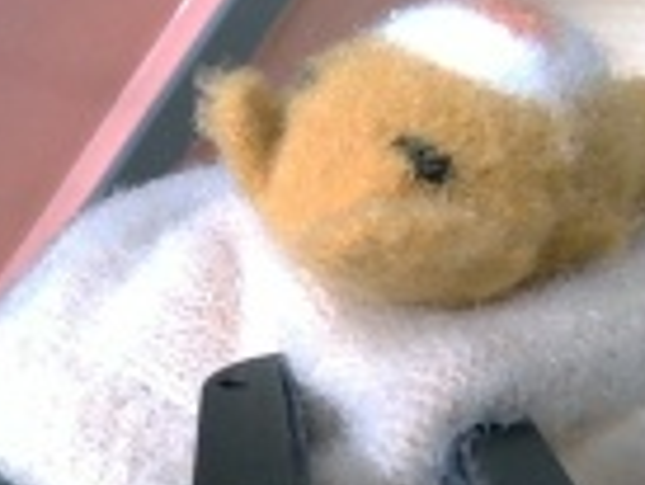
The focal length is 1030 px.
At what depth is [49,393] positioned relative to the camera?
4.48 inches

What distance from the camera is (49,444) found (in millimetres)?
110

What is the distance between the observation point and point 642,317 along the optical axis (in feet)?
0.34

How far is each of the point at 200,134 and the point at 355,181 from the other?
0.17m

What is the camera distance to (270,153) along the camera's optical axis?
0.11 metres

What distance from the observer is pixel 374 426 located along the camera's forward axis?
0.10 meters

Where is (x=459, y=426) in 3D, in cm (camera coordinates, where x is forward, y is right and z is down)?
(9.5, 1.3, 1.7)

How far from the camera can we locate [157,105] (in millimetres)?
259

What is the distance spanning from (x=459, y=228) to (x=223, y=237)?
0.04 meters

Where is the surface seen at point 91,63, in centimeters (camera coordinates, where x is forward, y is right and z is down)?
(44.5, -10.0, -7.6)

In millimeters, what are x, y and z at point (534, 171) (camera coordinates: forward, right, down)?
(95, 19, -6)

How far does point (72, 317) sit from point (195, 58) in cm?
14.9

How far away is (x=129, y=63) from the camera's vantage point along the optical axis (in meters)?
0.46

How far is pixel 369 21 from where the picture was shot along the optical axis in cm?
30.3

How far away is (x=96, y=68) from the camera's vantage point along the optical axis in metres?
0.45
